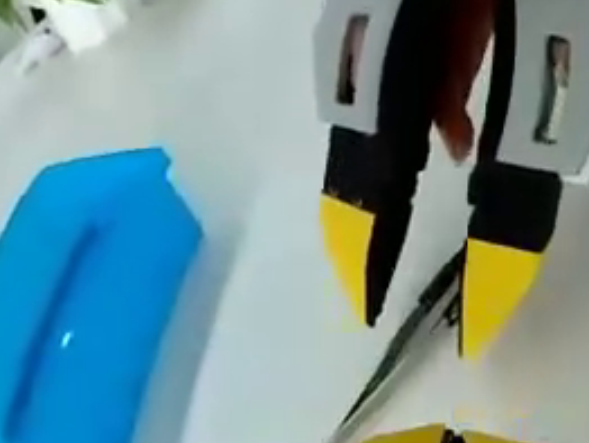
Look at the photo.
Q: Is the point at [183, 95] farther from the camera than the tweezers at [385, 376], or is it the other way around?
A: point at [183, 95]
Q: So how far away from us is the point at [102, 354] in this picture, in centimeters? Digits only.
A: 18.5
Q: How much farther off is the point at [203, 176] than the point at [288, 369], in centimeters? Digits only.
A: 10.5
